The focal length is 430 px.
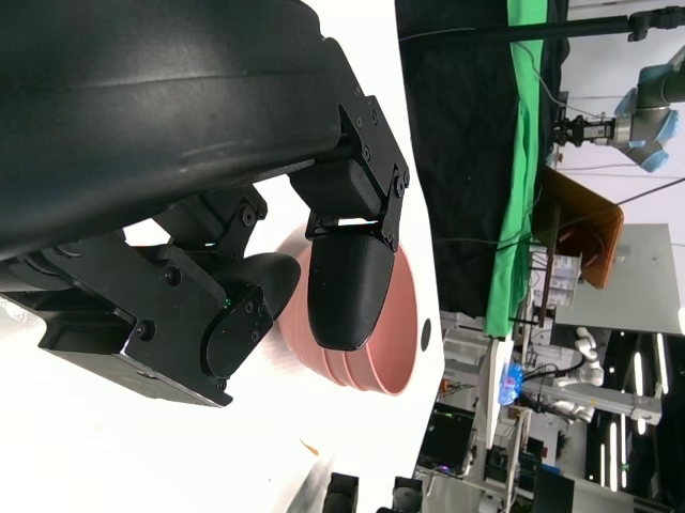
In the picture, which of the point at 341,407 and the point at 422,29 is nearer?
the point at 341,407

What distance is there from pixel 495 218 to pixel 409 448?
21.23 inches

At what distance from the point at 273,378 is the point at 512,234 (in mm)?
806

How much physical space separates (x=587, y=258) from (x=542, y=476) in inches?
131.16

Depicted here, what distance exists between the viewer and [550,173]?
126.1 centimetres

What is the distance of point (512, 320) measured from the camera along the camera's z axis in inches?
46.32

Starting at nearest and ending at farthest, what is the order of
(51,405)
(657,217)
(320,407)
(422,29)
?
(51,405), (320,407), (422,29), (657,217)

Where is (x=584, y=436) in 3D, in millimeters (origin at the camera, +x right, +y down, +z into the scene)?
(2326, 1771, 4132)

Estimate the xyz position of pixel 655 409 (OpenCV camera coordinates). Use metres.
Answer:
(1.888, 0.943, 2.581)

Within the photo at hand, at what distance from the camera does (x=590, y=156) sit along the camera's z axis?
1.874m

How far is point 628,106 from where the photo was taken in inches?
47.55

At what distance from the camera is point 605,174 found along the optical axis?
2.030m

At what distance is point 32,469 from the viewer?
17.6cm

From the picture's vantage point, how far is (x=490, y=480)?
3.744 meters

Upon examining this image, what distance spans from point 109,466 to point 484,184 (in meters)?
0.876

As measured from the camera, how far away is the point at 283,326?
0.999ft

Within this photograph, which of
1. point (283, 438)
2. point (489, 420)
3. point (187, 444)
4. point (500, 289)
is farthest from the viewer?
point (489, 420)

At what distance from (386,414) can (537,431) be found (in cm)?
442.7

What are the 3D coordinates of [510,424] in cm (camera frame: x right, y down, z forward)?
(154.0, 160.4, 401.9)

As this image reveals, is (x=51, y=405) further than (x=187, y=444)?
No

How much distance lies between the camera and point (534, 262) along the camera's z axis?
1.386 m

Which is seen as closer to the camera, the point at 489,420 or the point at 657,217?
the point at 489,420

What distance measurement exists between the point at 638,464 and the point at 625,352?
3.409 feet
